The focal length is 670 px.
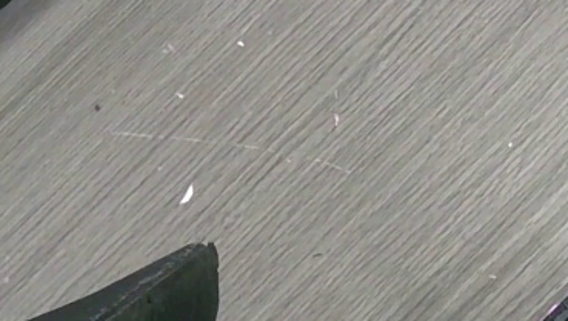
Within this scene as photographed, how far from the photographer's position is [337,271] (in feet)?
0.87

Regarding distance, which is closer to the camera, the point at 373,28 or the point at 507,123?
the point at 507,123

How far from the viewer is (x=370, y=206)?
0.27 metres

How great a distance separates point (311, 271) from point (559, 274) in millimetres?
98

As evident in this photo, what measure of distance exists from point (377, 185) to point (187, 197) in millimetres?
81

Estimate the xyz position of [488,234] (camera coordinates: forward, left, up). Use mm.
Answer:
(250, -80, -29)

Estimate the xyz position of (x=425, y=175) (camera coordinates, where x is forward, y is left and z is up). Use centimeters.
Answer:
(26.3, -5.7, -0.6)

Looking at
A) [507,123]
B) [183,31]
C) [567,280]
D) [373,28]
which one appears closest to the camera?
[567,280]

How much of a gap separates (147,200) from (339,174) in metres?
0.08

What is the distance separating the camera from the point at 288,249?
0.27 m

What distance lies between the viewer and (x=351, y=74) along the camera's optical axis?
28.2 centimetres

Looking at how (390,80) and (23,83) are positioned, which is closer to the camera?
(390,80)

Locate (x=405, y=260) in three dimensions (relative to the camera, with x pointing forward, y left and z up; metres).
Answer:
(0.258, -0.048, -0.039)

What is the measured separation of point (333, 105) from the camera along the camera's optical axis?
282 millimetres

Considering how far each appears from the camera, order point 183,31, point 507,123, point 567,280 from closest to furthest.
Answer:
point 567,280 → point 507,123 → point 183,31

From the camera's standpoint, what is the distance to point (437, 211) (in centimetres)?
25.8

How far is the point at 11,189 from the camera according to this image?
32.0 cm

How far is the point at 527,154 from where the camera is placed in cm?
25.1

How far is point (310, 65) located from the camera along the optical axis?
28.9 centimetres

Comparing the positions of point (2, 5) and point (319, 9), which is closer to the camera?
point (319, 9)

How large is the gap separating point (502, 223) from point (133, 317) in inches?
6.84

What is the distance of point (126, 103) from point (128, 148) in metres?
0.02

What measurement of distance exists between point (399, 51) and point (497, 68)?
42 mm
